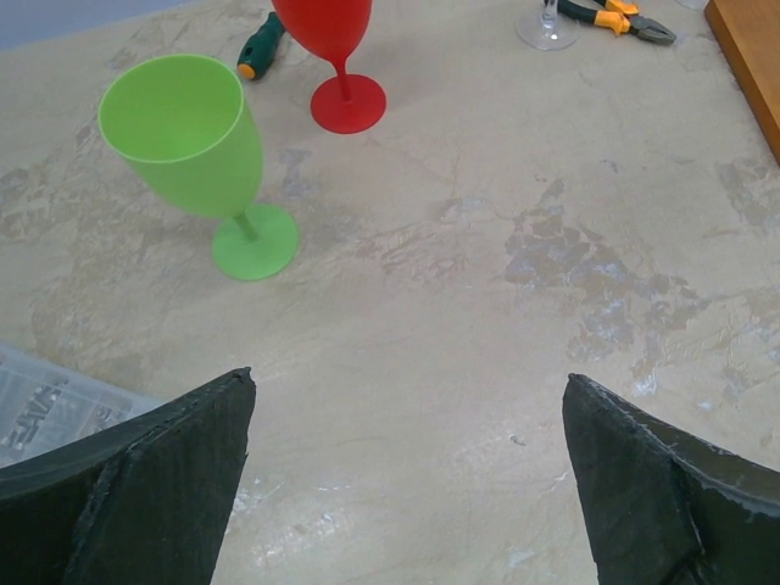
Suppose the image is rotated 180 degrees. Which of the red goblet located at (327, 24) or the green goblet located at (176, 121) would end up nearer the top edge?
The green goblet
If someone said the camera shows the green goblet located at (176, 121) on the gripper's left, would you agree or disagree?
Agree
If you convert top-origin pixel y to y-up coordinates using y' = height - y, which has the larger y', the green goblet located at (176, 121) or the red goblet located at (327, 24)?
The red goblet
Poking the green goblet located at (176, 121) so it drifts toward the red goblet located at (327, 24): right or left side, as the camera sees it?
Left
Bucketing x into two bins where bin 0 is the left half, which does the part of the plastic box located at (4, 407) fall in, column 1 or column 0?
Column 0
